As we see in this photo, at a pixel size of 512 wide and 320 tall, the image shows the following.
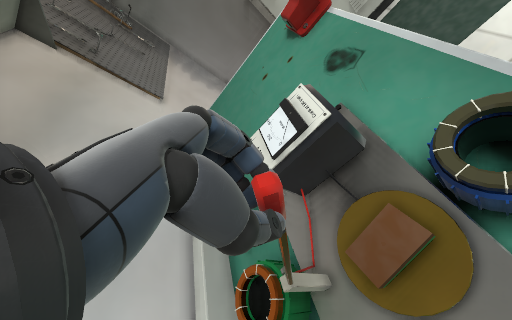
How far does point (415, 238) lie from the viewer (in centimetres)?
26.9

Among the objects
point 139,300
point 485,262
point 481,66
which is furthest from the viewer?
point 139,300

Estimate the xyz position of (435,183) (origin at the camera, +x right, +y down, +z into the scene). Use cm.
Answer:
(26.9, 3.5, 31.2)

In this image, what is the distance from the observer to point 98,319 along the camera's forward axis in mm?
374

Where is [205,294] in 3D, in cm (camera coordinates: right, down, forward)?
(-11.4, 30.3, 47.0)

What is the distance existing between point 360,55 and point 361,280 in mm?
482

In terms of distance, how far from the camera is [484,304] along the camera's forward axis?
234 mm

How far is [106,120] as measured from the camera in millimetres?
704

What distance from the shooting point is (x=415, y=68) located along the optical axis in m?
0.396

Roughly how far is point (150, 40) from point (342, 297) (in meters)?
1.735

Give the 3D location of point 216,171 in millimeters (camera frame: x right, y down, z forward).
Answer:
(-15, 4, 79)

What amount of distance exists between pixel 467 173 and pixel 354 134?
16.0 centimetres

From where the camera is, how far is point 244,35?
1.834 metres

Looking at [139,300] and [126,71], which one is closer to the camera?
[139,300]

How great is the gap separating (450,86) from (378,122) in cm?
11.4

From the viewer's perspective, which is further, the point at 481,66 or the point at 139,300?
the point at 139,300

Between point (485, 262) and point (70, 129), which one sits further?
point (70, 129)

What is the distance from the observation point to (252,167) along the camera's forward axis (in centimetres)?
14.7

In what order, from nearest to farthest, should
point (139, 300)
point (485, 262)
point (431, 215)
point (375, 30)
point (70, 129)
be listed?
1. point (485, 262)
2. point (431, 215)
3. point (139, 300)
4. point (375, 30)
5. point (70, 129)

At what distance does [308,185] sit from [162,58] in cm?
136.8

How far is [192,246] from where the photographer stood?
0.600 m

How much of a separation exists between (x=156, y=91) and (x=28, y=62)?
0.429 meters

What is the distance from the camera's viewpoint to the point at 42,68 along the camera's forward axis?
2.200ft
